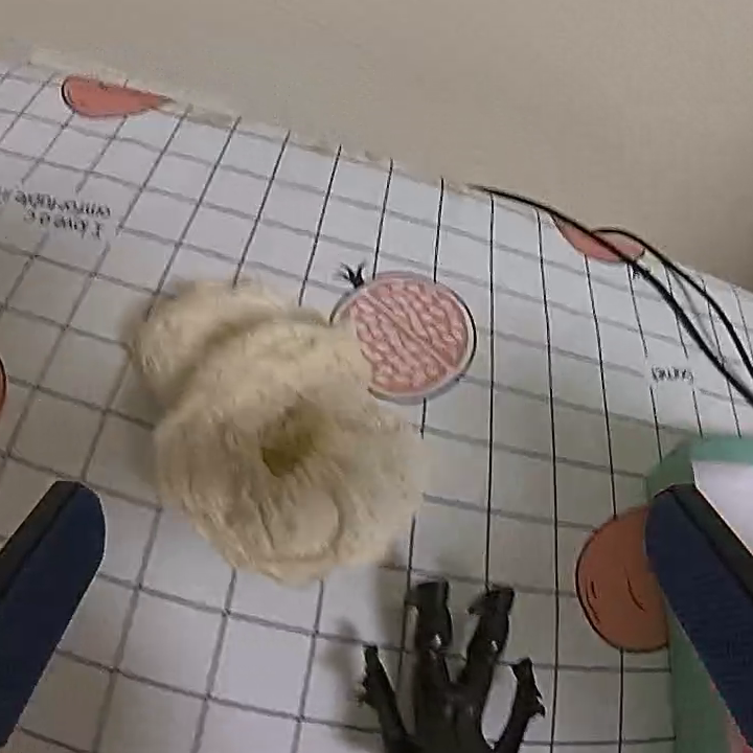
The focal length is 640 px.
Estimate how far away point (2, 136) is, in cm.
28.9
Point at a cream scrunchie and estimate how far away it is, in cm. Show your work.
Position in the image: (275, 434)
Edges: (152, 450), (391, 405)
Span in pixels = √((391 - 152)² + (450 - 405)²) = 243 px
True span ≈ 8.0 cm
Depth = focal length × true span / span in pixels = 640 × 8.0 / 243 = 21.1 cm
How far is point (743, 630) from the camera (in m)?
0.07
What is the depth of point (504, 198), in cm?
36.2
